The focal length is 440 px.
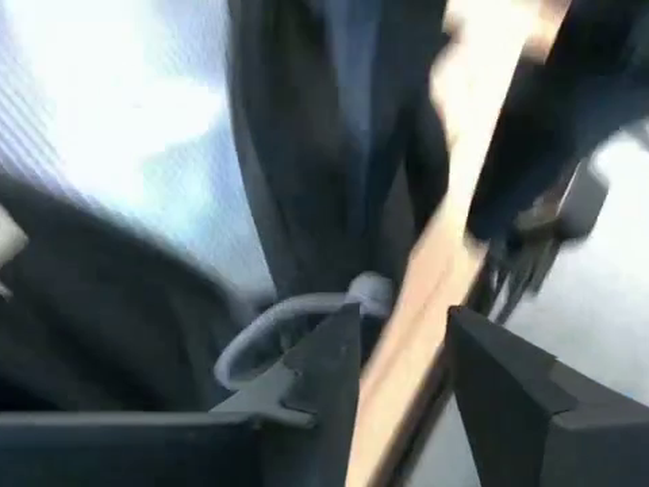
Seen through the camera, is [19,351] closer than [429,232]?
Yes

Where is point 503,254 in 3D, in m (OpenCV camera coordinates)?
(0.111, 0.007, 0.262)

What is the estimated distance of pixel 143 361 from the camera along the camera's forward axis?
0.152 m

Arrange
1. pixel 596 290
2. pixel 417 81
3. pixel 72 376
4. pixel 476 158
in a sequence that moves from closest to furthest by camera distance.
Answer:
pixel 417 81 < pixel 72 376 < pixel 476 158 < pixel 596 290

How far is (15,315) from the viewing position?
13.9 cm

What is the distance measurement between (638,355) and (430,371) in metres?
1.350

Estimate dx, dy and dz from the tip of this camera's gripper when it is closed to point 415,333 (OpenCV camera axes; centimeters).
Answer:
(3.3, 3.1, 13.8)

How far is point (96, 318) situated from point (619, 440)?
0.150 m

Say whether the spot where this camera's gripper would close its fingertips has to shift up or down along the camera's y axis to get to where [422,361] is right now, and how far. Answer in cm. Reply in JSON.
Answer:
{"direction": "down", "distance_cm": 4.7}

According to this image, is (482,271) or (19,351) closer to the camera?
(19,351)

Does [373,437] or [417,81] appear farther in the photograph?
[373,437]

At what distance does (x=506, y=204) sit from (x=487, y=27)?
0.217 metres

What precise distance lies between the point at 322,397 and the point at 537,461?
0.032m

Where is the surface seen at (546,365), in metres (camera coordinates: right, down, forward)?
(0.037, 0.020, 0.070)

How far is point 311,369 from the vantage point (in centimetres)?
6.9

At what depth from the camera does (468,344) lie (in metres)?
0.083

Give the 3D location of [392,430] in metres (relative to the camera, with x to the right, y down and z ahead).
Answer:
(0.037, 0.101, 0.233)

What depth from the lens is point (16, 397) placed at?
13.5 cm

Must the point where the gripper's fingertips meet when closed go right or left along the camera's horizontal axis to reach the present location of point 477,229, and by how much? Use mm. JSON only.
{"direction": "right", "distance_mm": 36}

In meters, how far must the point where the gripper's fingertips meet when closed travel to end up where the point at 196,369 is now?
0.086

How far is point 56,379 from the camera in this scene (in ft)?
0.451

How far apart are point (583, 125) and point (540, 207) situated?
0.126m

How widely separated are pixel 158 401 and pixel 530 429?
0.126 meters

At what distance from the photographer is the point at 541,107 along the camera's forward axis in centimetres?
13.2

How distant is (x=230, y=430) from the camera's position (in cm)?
3.5

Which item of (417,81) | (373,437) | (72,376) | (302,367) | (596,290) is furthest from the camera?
(596,290)

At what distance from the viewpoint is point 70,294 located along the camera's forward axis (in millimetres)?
148
